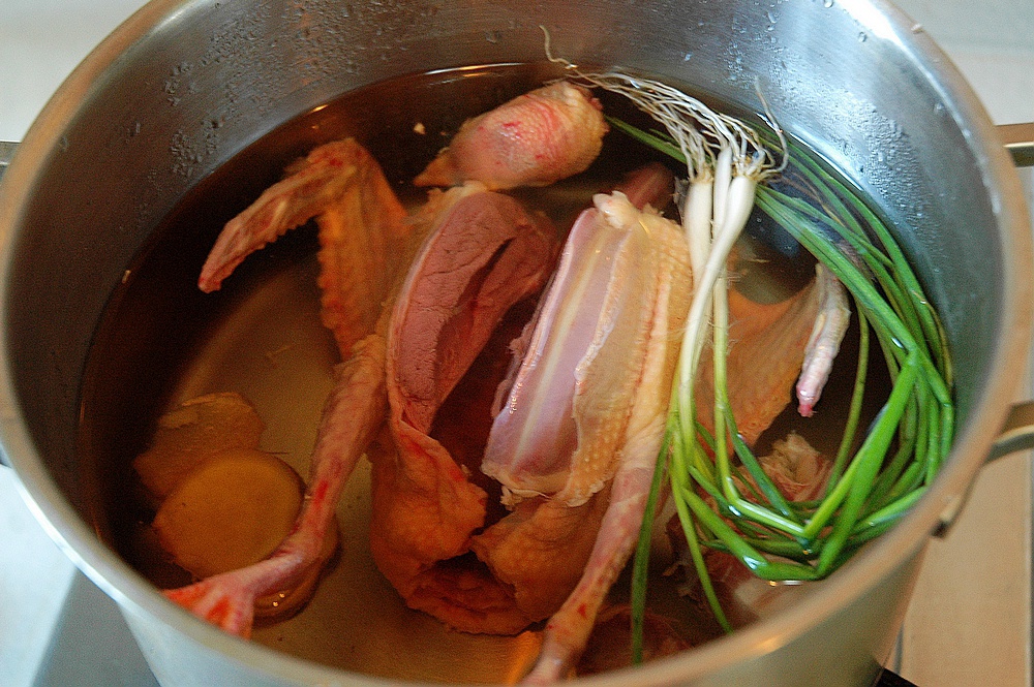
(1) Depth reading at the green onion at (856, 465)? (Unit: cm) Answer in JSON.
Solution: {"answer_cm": 36.6}
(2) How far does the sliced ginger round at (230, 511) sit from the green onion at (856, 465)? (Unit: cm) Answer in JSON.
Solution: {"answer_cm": 17.7}
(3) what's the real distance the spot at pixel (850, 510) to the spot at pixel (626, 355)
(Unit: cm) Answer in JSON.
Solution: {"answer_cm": 8.0}
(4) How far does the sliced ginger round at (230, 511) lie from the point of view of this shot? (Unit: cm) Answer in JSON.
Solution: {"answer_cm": 39.0}
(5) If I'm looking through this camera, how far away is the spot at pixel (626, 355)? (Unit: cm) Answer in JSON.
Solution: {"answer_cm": 39.5}
